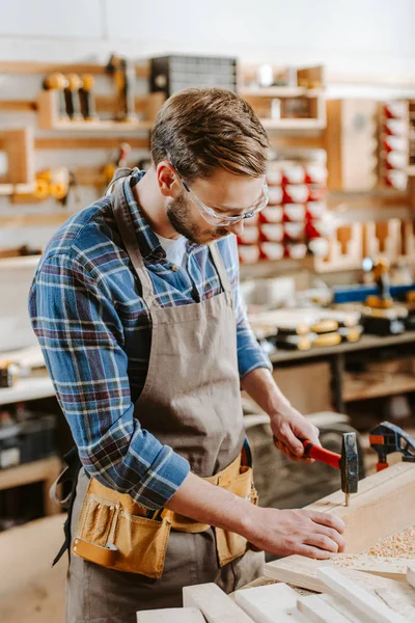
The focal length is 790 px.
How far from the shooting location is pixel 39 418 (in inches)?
148

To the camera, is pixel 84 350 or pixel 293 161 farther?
pixel 293 161

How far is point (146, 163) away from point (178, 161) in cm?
299

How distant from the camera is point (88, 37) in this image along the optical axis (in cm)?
441

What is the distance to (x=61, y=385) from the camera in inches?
58.9

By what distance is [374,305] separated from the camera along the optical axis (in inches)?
188

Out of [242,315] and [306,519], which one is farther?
[242,315]

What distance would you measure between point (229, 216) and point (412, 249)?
167 inches

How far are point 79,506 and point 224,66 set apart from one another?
3.13 metres

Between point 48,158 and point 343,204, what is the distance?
206cm

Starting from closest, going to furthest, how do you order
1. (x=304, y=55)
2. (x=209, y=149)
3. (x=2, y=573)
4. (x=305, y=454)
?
(x=209, y=149), (x=305, y=454), (x=2, y=573), (x=304, y=55)

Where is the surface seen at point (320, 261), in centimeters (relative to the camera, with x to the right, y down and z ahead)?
(73, -33, 514)

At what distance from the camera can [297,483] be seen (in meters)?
2.59

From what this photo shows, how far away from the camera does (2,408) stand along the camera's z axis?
3869mm

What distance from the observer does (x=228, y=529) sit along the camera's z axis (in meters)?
1.50

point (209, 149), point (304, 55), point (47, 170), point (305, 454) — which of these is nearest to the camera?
point (209, 149)

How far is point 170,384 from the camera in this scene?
1628mm

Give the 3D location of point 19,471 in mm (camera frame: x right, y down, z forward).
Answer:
(-880, 749, 3707)

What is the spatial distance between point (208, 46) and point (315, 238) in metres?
1.35

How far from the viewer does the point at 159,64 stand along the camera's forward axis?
4309 mm

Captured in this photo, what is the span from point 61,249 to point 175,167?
0.27 meters

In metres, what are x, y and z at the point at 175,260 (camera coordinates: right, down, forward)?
(-0.07, -0.11, 1.70)

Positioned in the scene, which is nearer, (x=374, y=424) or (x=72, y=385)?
(x=72, y=385)
